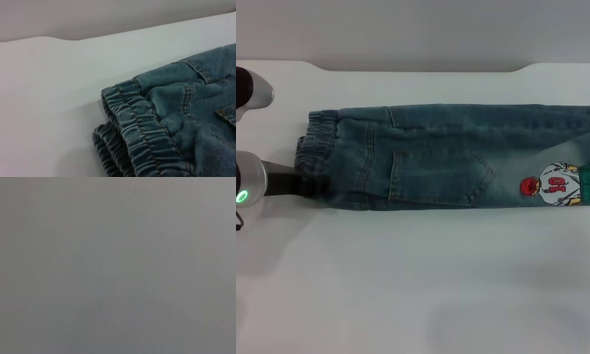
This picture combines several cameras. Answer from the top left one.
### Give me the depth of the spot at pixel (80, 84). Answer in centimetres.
About 29.0 cm from the camera.

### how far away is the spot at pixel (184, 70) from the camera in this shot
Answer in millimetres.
It's about 260 mm away.

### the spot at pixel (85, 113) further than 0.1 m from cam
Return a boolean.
True

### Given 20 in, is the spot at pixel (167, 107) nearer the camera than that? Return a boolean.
True

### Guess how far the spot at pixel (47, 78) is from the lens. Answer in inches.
About 11.6 in.

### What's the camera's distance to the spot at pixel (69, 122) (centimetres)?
25.5 cm from the camera.

